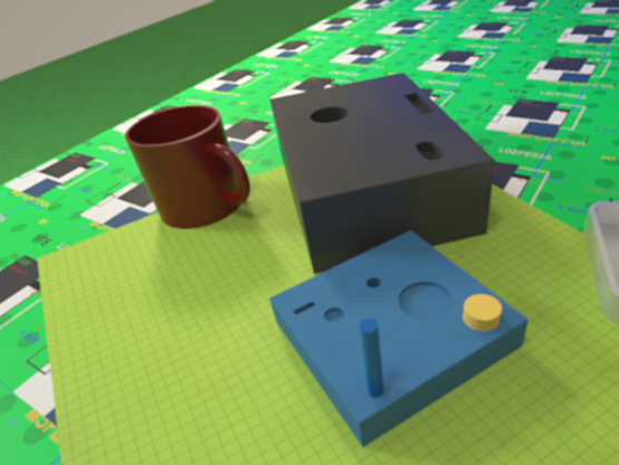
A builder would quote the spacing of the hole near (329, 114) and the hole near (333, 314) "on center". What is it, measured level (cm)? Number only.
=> 21.0
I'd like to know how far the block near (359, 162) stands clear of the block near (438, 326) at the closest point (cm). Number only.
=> 0.4
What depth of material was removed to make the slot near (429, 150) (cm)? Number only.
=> 0.9
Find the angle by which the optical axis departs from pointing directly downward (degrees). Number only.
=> 54
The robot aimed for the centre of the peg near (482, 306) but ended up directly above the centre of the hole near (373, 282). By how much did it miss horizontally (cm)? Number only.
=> 7.3
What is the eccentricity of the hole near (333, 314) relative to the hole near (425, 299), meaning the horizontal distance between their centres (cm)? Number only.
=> 5.8
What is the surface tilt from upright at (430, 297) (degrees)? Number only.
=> 90
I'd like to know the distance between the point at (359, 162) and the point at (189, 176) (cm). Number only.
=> 15.0
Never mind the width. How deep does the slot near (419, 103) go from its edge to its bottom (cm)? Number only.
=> 0.8
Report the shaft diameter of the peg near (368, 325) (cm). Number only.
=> 0.9
